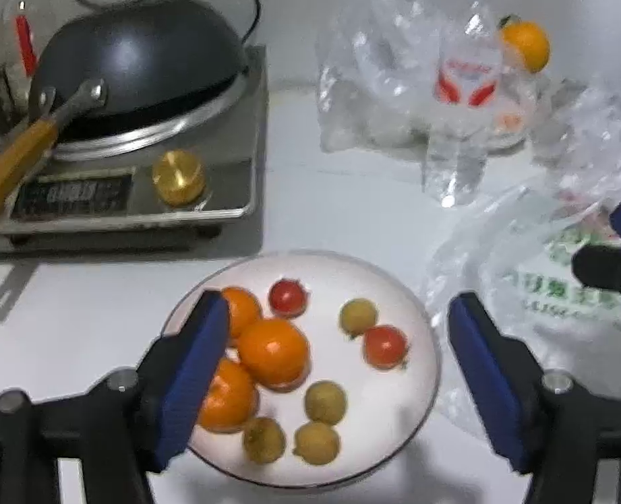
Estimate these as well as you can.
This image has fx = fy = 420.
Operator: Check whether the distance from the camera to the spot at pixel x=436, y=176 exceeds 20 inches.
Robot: no
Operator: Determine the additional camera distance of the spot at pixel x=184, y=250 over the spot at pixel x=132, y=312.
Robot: Something like 2.2 inches.
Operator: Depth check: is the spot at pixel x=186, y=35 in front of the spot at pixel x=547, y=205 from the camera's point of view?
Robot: no
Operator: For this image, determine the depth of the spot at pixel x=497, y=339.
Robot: 3.5 inches or so.
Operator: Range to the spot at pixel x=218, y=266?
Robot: Roughly 13.8 inches from the viewpoint.
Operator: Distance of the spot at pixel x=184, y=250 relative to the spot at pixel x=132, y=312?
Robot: Around 3.2 inches, point to point.
